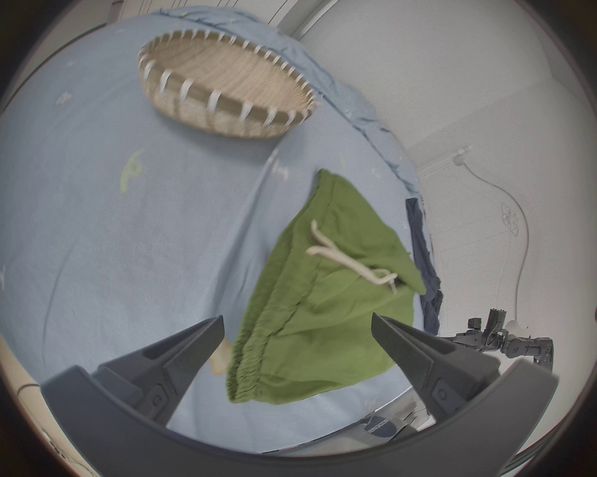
> So which is further, the point at 398,124 or the point at 202,268? Answer in a sentence.
Looking at the point at 398,124 and the point at 202,268, the one further back is the point at 398,124.
> Quick one: the point at 390,191 nearer the lens than the point at 274,226? (Y/N)
N.
> How far away from the viewer does the point at 270,217 sit? Answer in a sentence.
From the lens, the point at 270,217 is about 19.9 cm away.
> Is the point at 229,320 at less than 7 cm from the camera? (Y/N)
N.
> How far from the point at 229,320 is the point at 417,156? Answer in a sentence.
The actual distance between the point at 417,156 and the point at 229,320 is close to 195.5 cm.
